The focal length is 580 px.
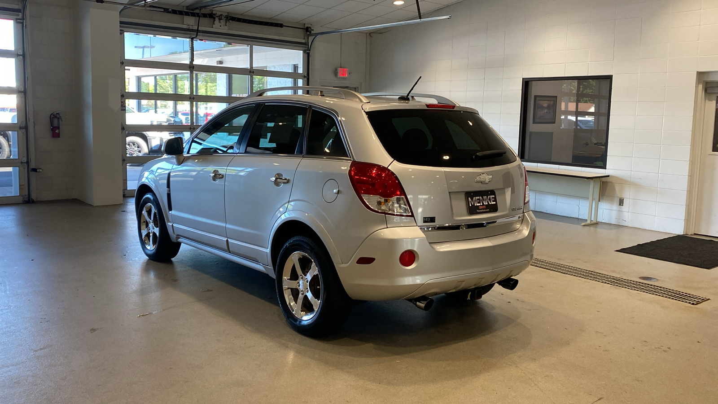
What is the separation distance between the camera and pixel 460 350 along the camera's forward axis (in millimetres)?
3506

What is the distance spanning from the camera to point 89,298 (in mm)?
4363

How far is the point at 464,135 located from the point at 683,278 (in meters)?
3.22

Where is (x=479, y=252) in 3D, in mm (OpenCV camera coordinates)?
(710, 296, 3404)

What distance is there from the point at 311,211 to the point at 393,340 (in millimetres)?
975

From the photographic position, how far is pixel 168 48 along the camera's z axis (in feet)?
34.0

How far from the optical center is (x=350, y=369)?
3.21 m

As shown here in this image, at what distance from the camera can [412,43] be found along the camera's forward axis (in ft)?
38.5

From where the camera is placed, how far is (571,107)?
355 inches

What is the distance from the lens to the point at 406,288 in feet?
10.6

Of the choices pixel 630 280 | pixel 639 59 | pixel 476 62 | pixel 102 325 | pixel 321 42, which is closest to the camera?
pixel 102 325

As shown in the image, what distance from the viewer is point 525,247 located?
12.1 ft

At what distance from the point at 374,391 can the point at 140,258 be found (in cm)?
352

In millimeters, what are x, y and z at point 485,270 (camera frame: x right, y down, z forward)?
(760, 410, 3453)

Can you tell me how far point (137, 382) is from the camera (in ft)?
9.78

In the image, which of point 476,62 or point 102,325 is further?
point 476,62

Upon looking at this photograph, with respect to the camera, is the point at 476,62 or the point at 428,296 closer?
the point at 428,296

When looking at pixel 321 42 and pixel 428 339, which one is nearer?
pixel 428 339

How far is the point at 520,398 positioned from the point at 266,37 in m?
9.97

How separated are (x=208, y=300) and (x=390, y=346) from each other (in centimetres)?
158

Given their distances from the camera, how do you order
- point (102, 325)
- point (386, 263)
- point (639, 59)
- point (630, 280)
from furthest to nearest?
point (639, 59), point (630, 280), point (102, 325), point (386, 263)

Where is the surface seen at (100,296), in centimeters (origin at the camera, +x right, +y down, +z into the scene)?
(-199, 73, 442)

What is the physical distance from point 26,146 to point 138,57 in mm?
2347
